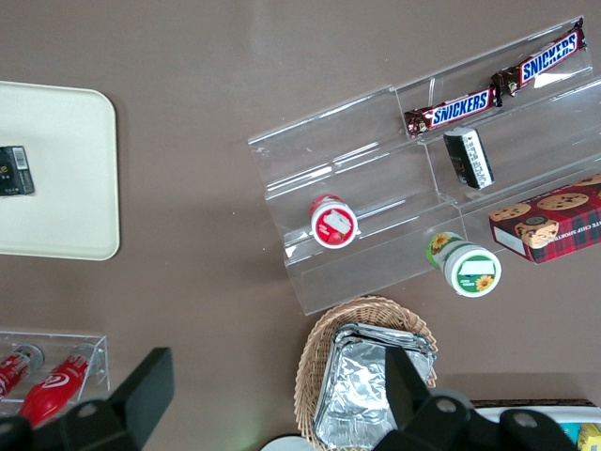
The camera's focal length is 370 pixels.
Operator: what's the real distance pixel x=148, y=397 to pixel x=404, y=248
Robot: Roughly 40.4 cm.
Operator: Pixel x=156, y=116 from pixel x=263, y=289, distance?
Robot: Straight line: 31.5 cm.
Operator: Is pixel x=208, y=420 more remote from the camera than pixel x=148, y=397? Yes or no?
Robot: Yes.
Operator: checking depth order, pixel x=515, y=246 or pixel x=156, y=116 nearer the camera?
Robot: The nearer one is pixel x=515, y=246.
